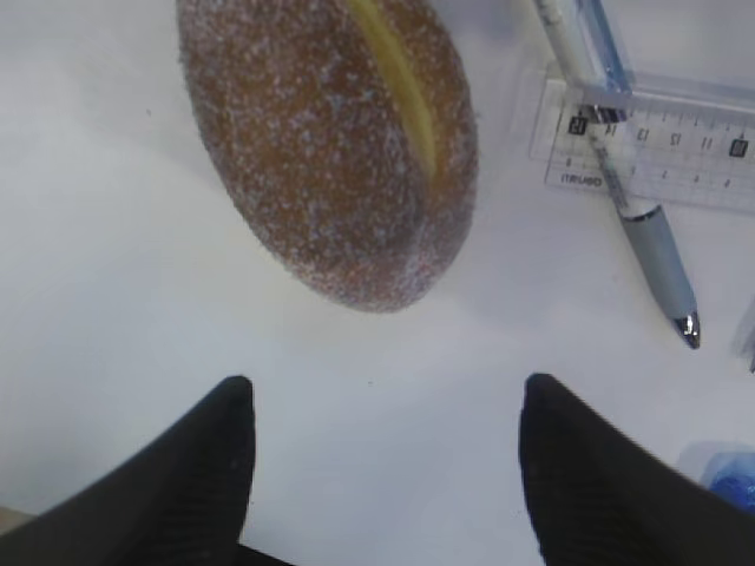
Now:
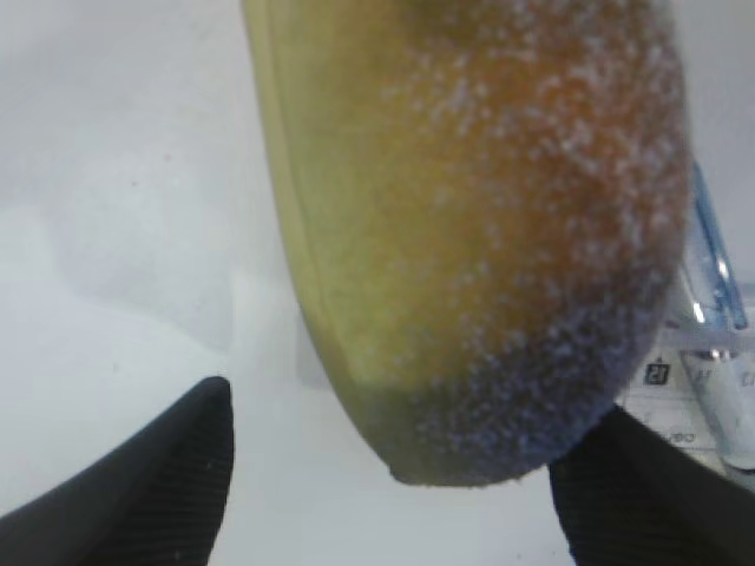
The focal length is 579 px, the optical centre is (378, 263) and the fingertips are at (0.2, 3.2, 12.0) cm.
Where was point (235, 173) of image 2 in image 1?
out of view
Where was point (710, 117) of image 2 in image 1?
out of view
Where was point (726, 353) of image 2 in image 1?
[625, 112]
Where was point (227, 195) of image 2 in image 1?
out of view
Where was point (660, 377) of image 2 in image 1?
[579, 129]
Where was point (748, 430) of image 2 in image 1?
[639, 180]
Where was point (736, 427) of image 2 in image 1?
[632, 174]
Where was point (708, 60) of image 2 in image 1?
out of view
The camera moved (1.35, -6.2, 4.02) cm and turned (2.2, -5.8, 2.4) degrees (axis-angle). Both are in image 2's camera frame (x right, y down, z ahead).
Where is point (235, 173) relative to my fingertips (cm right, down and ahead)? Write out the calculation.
Same point in image 1: out of view, so can't triangulate
Estimated depth ≈ 12.9 cm
Right of the camera = (x − centre x) × depth ÷ focal length = (235 − 378) × 12.9 ÷ 579 = -3.2 cm
Down from the camera = (y − centre y) × depth ÷ focal length = (173 − 263) × 12.9 ÷ 579 = -2.0 cm
Offset = (right, down, depth) − fingertips = (-3.2, -2.0, 12.9) − (0.2, 3.2, 12.0) = (-3.4, -5.2, 0.9) cm
Between the fingers? no
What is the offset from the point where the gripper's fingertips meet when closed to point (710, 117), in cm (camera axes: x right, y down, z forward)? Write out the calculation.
Same point in image 1: out of view, so can't triangulate
Estimated depth ≈ 12.3 cm
Right of the camera = (x − centre x) × depth ÷ focal length = (710 − 378) × 12.3 ÷ 579 = 7.1 cm
Down from the camera = (y − centre y) × depth ÷ focal length = (117 − 263) × 12.3 ÷ 579 = -3.1 cm
Offset = (right, down, depth) − fingertips = (7.1, -3.1, 12.3) − (0.2, 3.2, 12.0) = (6.9, -6.3, 0.3) cm
Between the fingers? no
